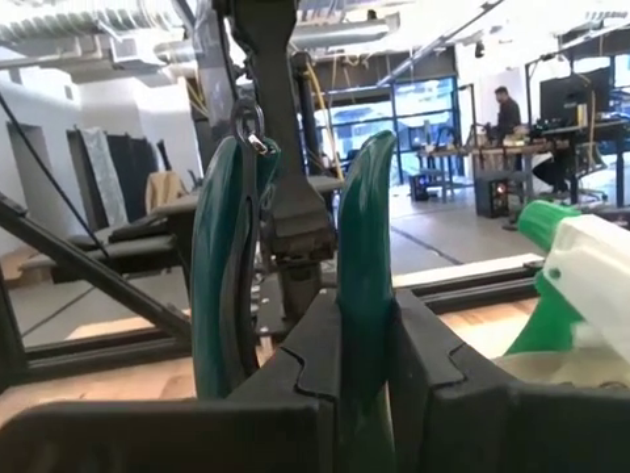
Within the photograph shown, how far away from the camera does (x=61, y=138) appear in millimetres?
4559

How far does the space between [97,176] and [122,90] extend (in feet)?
3.319

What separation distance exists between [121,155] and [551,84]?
448.0 cm

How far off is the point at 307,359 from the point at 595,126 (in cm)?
436.9

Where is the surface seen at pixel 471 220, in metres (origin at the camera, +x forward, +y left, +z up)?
(4.737, -1.753, 0.183)

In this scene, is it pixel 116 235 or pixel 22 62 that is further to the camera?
pixel 22 62

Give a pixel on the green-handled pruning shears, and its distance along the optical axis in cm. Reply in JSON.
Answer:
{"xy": [366, 250], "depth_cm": 9.8}

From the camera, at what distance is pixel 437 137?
208.26 inches

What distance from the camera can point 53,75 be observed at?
14.719 ft

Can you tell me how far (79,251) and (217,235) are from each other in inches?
17.85

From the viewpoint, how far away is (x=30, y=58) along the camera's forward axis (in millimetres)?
4108

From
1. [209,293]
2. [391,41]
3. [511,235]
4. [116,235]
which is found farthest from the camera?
[391,41]

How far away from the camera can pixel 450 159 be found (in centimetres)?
527.8

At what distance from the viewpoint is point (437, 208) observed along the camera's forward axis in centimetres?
532.8

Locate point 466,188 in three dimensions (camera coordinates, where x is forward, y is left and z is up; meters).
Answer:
(5.375, -1.922, 0.607)

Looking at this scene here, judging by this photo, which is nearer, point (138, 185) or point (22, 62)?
point (22, 62)

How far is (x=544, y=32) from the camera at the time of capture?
188.96 inches

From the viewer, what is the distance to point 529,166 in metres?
4.130
